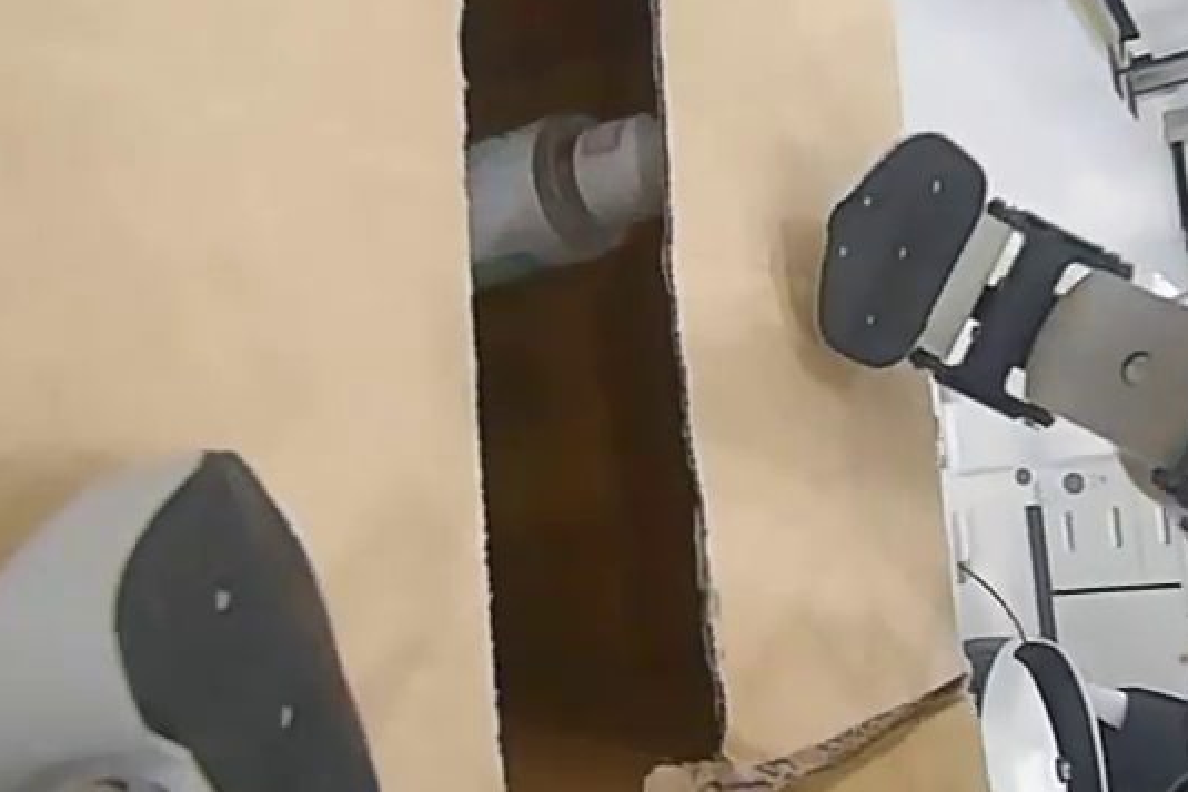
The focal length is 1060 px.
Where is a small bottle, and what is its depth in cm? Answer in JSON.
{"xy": [558, 187], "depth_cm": 28.1}
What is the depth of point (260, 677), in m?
0.105
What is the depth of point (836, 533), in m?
0.277
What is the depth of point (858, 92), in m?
0.307
